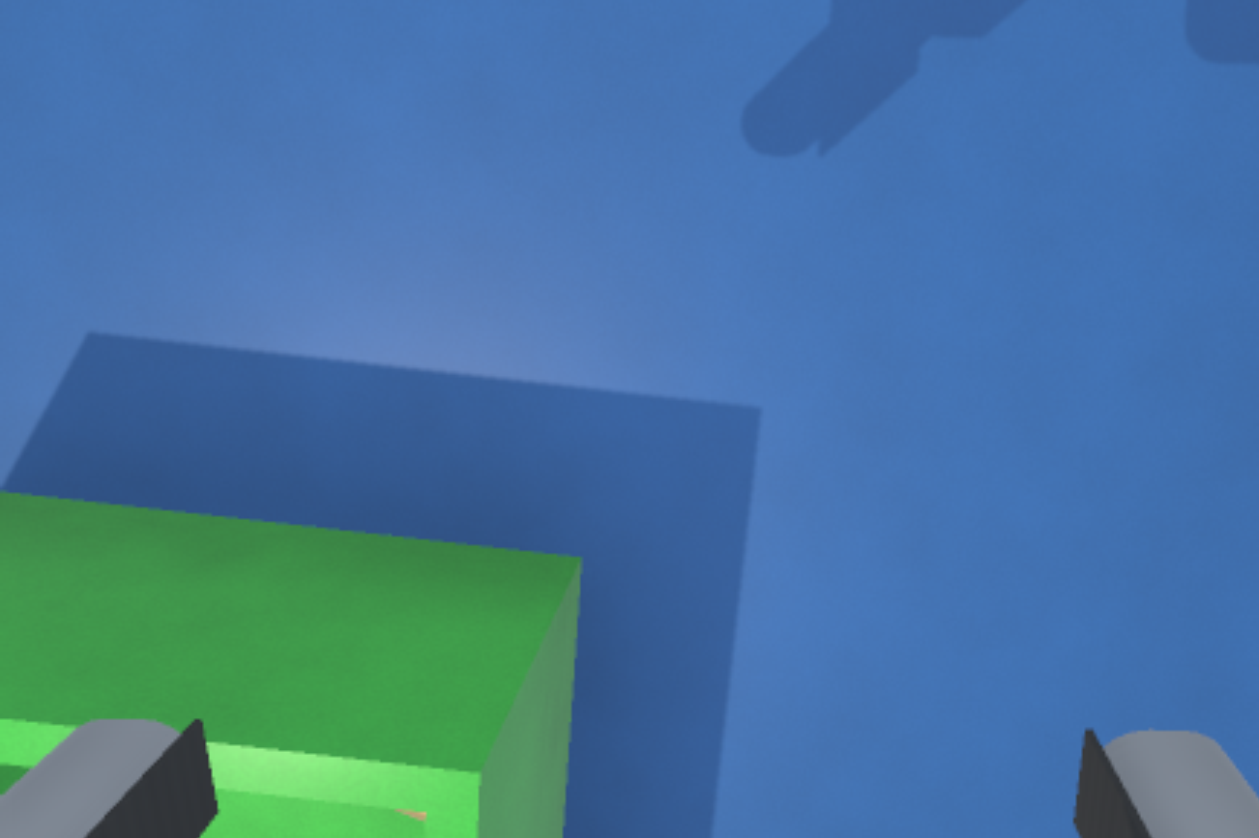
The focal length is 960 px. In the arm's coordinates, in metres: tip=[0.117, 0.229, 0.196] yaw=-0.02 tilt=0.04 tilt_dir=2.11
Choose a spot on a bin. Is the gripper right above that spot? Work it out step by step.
Bin: at (311, 714)
Spot straight below the gripper: (716, 427)
Offset right in the image ≈ -0.056 m
Offset up in the image ≈ -0.027 m
Image right, in the arm's axes = (cos(yaw), sin(yaw)) = (cos(-0.02), sin(-0.02)) = (1.000, -0.020)
Image up, in the arm's axes = (-sin(yaw), cos(yaw)) = (0.020, 1.000)
Move = offset right × image right + offset up × image up = -0.056 × (1.000, -0.020) + (-0.027) × (0.020, 1.000) = (-0.057, -0.026) m
New position = tip + move = (0.117, 0.229) + (-0.057, -0.026) = (0.060, 0.203) m
Length of the move = √((-0.057)² + (-0.026)²) = 0.063 m
Lined up (within 0.02 m)? 0.063 ≥ 0.02, so no
